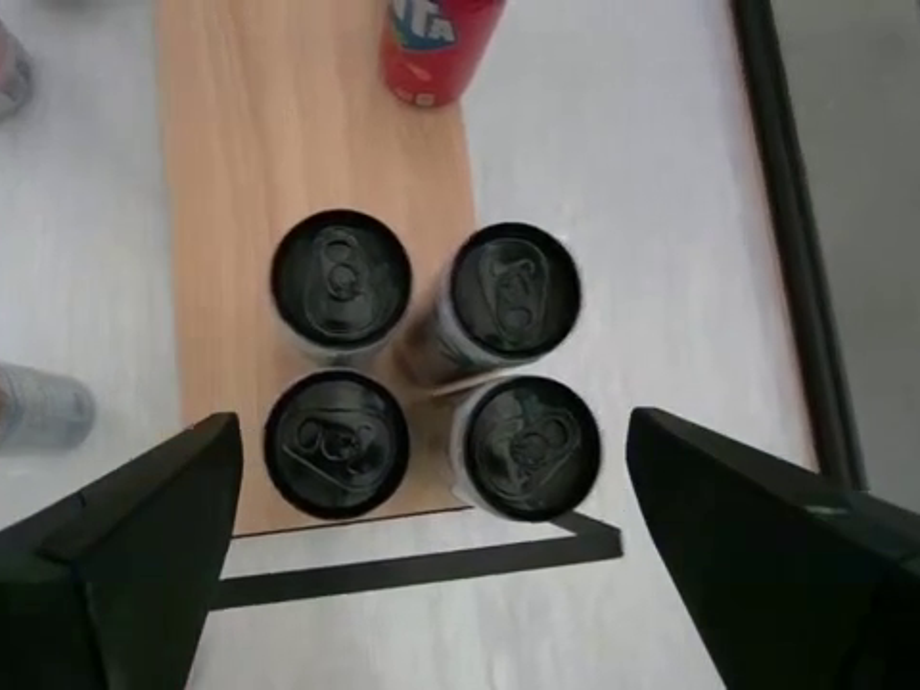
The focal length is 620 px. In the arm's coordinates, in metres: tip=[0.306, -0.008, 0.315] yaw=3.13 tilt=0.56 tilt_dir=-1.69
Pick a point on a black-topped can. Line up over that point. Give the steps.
Black-topped can: at (336, 443)
Where the gripper would land: (384, 461)
Offset right in the image ≈ -0.017 m
Offset up in the image ≈ 0.006 m
Image right, in the arm's axes = (cos(yaw), sin(yaw)) = (cos(3.13), sin(3.13)) = (-1.000, 0.012)
Image up, in the arm's axes = (-sin(yaw), cos(yaw)) = (-0.012, -1.000)
Move = offset right · image right + offset up · image up = -0.017 · (-1.000, 0.012) + 0.006 · (-0.012, -1.000) = (0.017, -0.006) m
Goal = tip + move = (0.306, -0.008) + (0.017, -0.006) = (0.323, -0.014) m
Length of the move = √(0.017² + (-0.006)²) = 0.018 m
Lined up before moving (within 0.02 m)? 0.018 < 0.02, so yes
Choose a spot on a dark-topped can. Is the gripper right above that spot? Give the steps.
Dark-topped can: at (499, 319)
Where the gripper would land: (384, 461)
Offset right in the image ≈ 0.045 m
Offset up in the image ≈ 0.054 m
Image right, in the arm's axes = (cos(yaw), sin(yaw)) = (cos(3.13), sin(3.13)) = (-1.000, 0.012)
Image up, in the arm's axes = (-sin(yaw), cos(yaw)) = (-0.012, -1.000)
Move = offset right · image right + offset up · image up = 0.045 · (-1.000, 0.012) + 0.054 · (-0.012, -1.000) = (-0.046, -0.053) m
Goal = tip + move = (0.306, -0.008) + (-0.046, -0.053) = (0.260, -0.061) m
Length of the move = √((-0.046)² + (-0.053)²) = 0.070 m
Lined up (within 0.02 m)? 0.070 ≥ 0.02, so no
